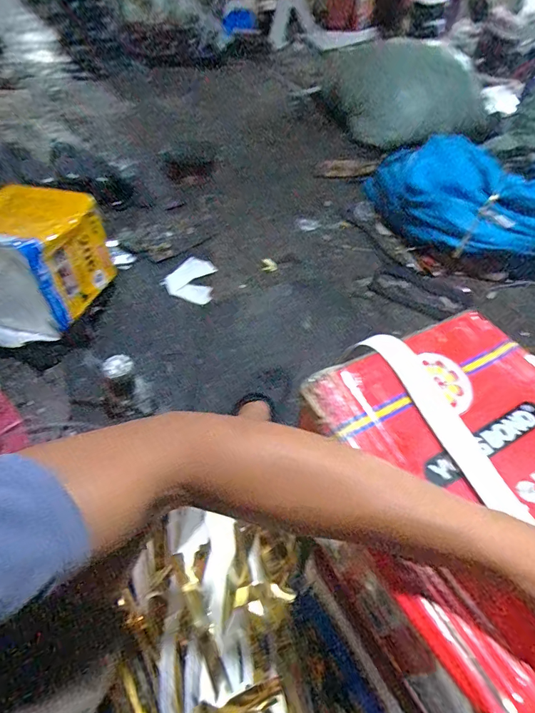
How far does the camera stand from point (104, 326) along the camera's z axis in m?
0.935

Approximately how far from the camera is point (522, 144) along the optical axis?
1.229m

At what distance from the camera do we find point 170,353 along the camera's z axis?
967mm

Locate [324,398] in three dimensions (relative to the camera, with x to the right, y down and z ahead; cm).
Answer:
(5.2, 3.8, 36.4)

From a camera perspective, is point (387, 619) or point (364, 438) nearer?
point (364, 438)

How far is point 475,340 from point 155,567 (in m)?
0.572

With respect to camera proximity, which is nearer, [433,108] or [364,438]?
[364,438]

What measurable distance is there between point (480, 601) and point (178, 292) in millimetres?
921

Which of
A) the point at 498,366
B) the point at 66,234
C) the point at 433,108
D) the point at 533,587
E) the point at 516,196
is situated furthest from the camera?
the point at 433,108

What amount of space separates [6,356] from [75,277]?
0.227 meters

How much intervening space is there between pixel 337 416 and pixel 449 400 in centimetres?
11.3

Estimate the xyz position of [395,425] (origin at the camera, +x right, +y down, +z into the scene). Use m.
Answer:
(0.116, 0.062, 0.360)

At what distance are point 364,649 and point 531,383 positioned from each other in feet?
1.506

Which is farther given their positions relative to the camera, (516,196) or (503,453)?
(516,196)

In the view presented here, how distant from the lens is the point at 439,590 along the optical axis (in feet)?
0.955

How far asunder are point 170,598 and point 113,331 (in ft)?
1.925

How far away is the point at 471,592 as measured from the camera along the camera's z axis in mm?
283

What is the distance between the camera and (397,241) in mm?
1252

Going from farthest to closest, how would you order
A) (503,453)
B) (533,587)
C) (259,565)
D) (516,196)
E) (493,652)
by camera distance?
(516,196), (259,565), (503,453), (493,652), (533,587)

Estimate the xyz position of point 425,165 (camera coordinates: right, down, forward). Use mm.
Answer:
(469, -567, 1183)

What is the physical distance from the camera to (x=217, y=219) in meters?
1.256

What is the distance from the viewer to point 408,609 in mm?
283

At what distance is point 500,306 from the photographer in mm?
1156
